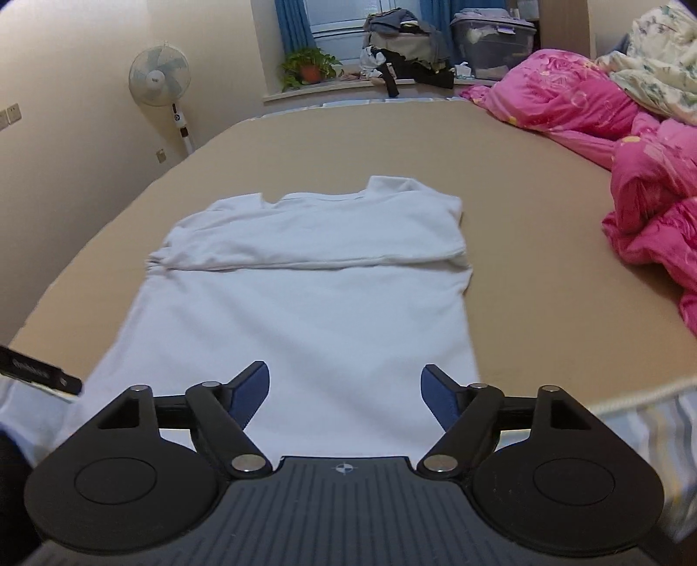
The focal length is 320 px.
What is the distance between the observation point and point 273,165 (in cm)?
78.5

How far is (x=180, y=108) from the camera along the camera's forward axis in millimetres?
1829

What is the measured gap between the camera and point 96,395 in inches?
11.70

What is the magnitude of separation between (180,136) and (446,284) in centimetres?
246.9

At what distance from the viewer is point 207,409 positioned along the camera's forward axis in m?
0.075

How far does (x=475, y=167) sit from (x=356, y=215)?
14.46 inches

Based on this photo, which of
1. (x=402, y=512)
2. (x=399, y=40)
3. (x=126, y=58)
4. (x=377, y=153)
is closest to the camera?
(x=402, y=512)

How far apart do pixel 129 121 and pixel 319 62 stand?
147.5 cm

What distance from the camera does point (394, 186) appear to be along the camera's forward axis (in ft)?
1.760

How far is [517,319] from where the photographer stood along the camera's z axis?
1.080ft

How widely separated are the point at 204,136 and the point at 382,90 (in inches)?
52.62

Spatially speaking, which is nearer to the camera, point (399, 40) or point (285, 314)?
point (285, 314)

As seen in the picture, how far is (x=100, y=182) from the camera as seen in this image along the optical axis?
4.800 ft

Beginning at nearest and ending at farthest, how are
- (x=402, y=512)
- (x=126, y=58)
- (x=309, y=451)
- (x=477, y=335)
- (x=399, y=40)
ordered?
(x=402, y=512) < (x=309, y=451) < (x=477, y=335) < (x=126, y=58) < (x=399, y=40)

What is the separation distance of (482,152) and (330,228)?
54.1 cm

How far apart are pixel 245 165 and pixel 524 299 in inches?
30.48

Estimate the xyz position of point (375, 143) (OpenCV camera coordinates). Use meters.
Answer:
(0.074, -0.414, 0.841)

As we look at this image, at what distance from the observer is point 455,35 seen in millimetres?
1855

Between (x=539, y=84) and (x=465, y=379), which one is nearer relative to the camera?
(x=465, y=379)

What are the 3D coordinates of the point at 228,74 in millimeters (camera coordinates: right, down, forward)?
(-844, -1528, 1810)

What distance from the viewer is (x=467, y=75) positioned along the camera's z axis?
1834 millimetres

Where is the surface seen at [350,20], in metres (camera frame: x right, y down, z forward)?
(0.014, -2.340, 2.085)

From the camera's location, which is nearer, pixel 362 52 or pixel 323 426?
pixel 323 426
